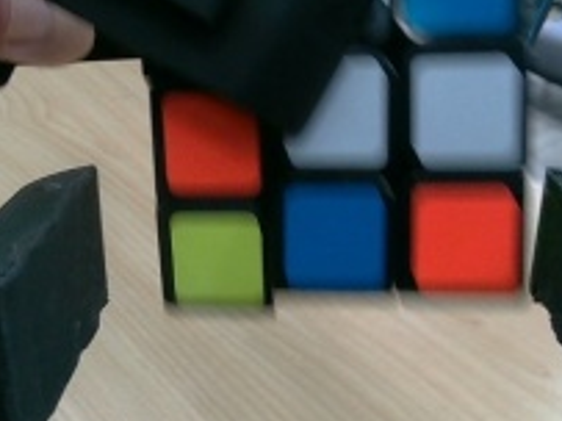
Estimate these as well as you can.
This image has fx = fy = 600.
Along the viewing direction, how far away is the cube at [344, 148]? Report lengths in cm. A rough figure will do. Say it as you would aloud. seven centimetres
How far into the scene is the spot at pixel [319, 170], counting from the camera? Report lengths in cm. A rough figure will do. Say it as you would aloud. seven centimetres
For this image, determine the depth of the spot at pixel [269, 98]. Report lengths in cm. A rough figure will do. Say it as you would aloud. six centimetres
